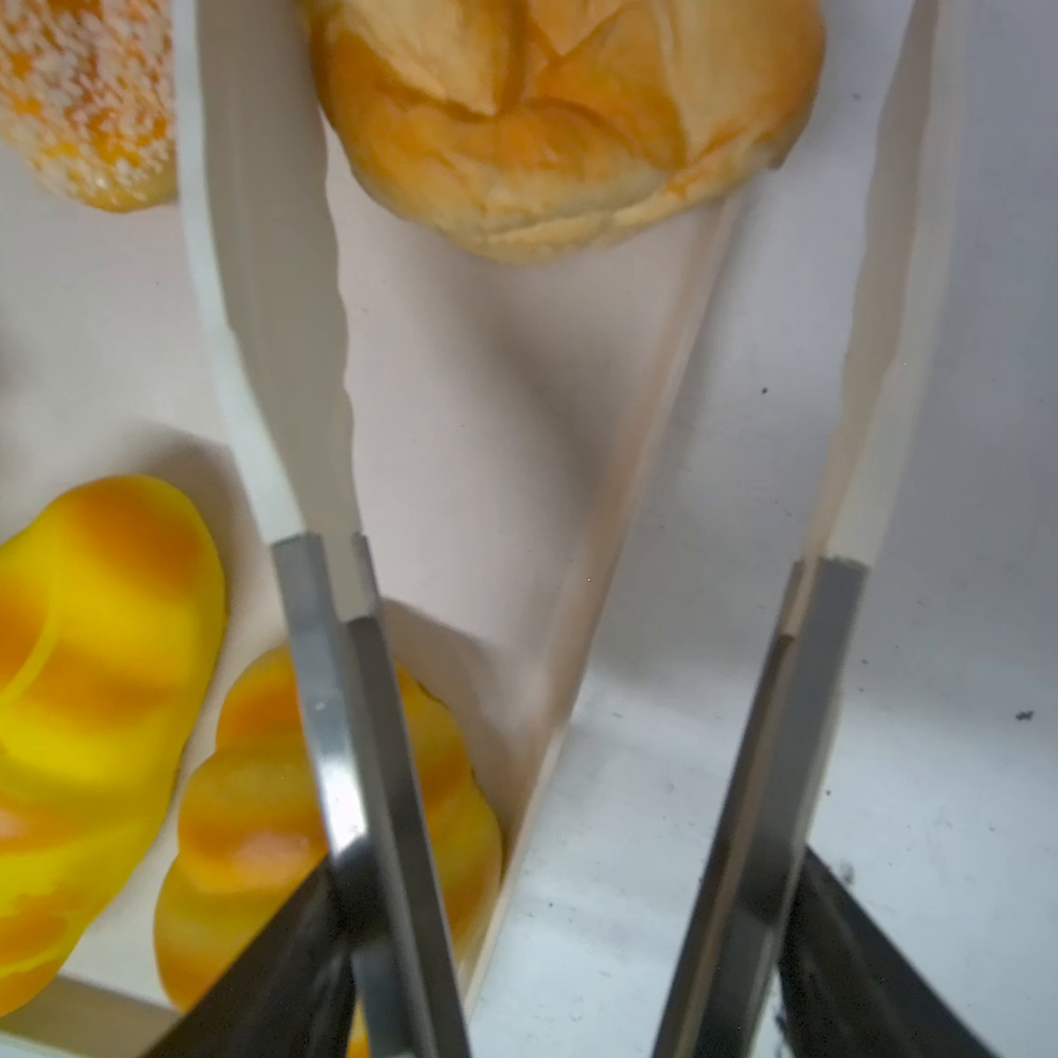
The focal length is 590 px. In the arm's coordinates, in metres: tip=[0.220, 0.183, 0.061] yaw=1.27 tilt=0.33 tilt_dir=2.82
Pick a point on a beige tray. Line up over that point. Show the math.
Beige tray: pixel (516, 376)
Going straight down, the gripper lands at: (561, 714)
Error right in the picture ≈ -0.010 m
Error up in the picture ≈ 0.076 m
Picture right, in the arm's axes = (cos(yaw), sin(yaw)) = (cos(1.27), sin(1.27)) = (0.296, 0.955)
Picture up, in the arm's axes = (-sin(yaw), cos(yaw)) = (-0.955, 0.296)
Move = error right * picture right + error up * picture up = -0.010 * (0.296, 0.955) + 0.076 * (-0.955, 0.296) = (-0.076, 0.013) m
Goal = tip + move = (0.220, 0.183) + (-0.076, 0.013) = (0.144, 0.196) m
Length of the move = sqrt((-0.076)^2 + 0.013^2) = 0.077 m
Lined up to begin with (within 0.02 m)? 0.077 >= 0.02, so no
